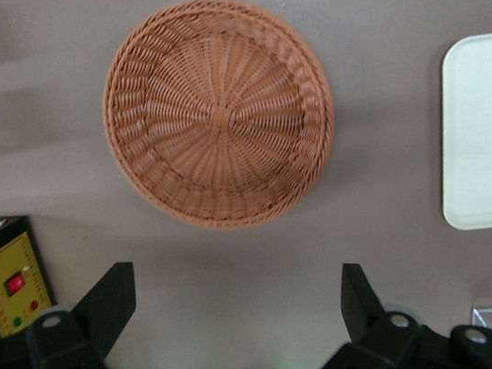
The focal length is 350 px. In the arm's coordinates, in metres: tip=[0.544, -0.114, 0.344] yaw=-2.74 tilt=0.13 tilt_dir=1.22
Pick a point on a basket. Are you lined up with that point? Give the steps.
Basket: at (218, 111)
Spot straight below the gripper: (278, 131)
Error right in the picture: about -0.081 m
Error up in the picture: about 0.028 m
Picture right, in the arm's axes = (cos(yaw), sin(yaw)) = (cos(-2.74), sin(-2.74)) = (-0.920, -0.391)
Picture up, in the arm's axes = (-sin(yaw), cos(yaw)) = (0.391, -0.920)
Move = error right * picture right + error up * picture up = -0.081 * (-0.920, -0.391) + 0.028 * (0.391, -0.920) = (0.085, 0.006) m
Goal = tip + move = (0.544, -0.114) + (0.085, 0.006) = (0.629, -0.108) m
Distance to move = sqrt(0.085^2 + 0.006^2) = 0.085 m
Lined up (within 0.02 m)? 0.085 >= 0.02, so no
